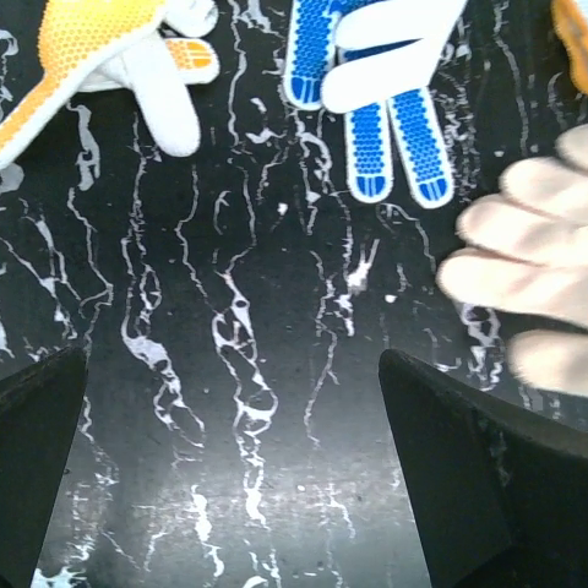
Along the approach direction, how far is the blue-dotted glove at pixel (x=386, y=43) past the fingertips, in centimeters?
About 23.2 cm along the axis.
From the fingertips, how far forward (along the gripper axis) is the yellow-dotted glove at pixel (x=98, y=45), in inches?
7.3 in.
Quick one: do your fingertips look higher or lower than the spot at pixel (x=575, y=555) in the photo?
The fingertips are higher in the photo.
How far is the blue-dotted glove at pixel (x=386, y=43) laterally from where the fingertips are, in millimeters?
94 mm to the right to line up with the blue-dotted glove at pixel (x=386, y=43).
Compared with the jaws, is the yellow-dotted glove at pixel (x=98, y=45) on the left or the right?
Left, that's it.
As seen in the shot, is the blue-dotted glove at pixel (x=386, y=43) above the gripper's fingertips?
Yes.
